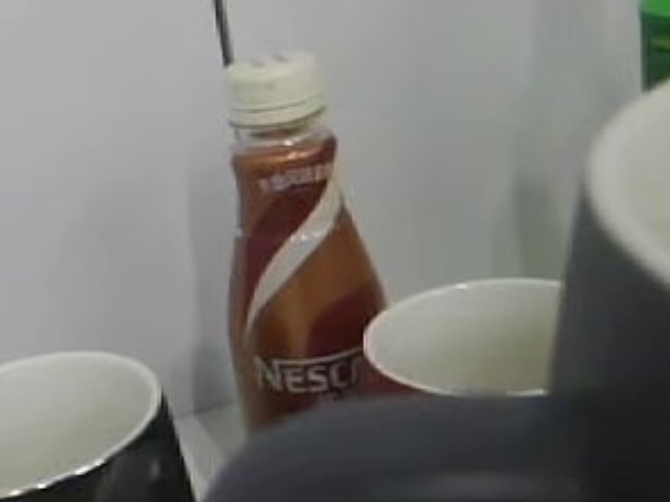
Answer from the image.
From the camera's point of view, which is nearer: point x=269, y=448 or point x=155, y=407?
A: point x=155, y=407 B: point x=269, y=448
=> B
What's the camera's distance to point x=30, y=121?
A: 77.4 cm B: 43.1 cm
=> B
Distance of point x=332, y=171 from the lens?
A: 133.3 cm B: 37.6 cm C: 87.4 cm D: 57.3 cm
=> B
Which has the larger distance to the camera, point x=403, y=462 or point x=53, y=375?
A: point x=53, y=375 B: point x=403, y=462
=> A
